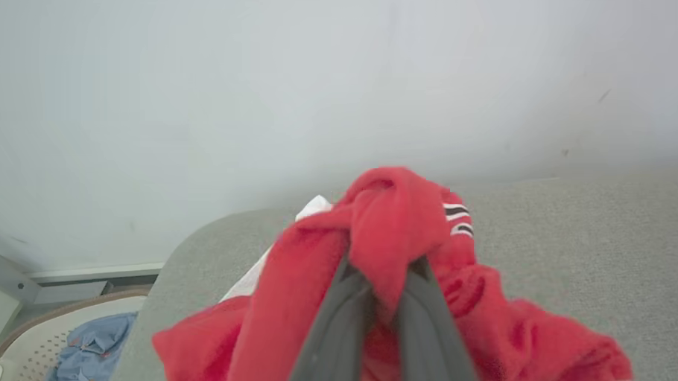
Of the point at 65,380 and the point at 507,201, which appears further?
the point at 65,380

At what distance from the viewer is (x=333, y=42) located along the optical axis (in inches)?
16.19

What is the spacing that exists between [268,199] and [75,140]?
0.899 feet

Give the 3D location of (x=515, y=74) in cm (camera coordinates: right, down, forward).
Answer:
(21.3, -14.1, 41.8)

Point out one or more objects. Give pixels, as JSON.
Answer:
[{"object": "garment", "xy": [393, 227]}]

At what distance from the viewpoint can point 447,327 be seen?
0.205 feet

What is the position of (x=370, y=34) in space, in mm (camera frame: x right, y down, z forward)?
(35, -173, 401)

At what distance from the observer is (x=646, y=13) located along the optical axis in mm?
355

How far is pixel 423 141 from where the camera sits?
497 millimetres

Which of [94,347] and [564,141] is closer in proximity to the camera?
[564,141]

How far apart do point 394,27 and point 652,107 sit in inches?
14.12

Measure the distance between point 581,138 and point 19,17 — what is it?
69.7 centimetres

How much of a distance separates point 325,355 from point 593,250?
0.308 m

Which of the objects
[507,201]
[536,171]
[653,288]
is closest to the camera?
[653,288]

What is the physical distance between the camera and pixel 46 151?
0.558 metres

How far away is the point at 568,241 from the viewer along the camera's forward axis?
11.63 inches

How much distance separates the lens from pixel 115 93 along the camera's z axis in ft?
1.571

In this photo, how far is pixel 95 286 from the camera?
2.517ft
